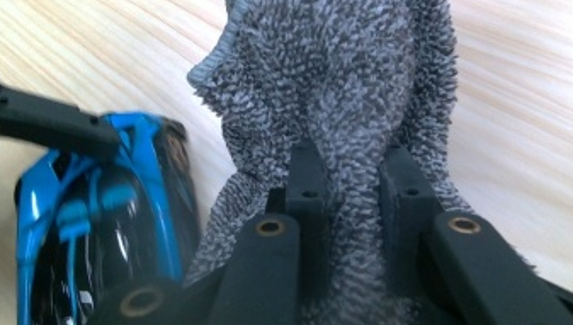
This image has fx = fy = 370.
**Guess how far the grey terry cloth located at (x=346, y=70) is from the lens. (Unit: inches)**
3.0 in

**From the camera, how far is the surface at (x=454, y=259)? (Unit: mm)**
55 mm

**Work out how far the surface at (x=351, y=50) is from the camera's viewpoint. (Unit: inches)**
2.9 in

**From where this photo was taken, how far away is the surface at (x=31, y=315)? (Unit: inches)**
5.3 in

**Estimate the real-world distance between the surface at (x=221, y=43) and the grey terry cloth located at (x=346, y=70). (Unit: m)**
0.033 m

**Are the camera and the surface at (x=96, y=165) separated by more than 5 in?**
yes

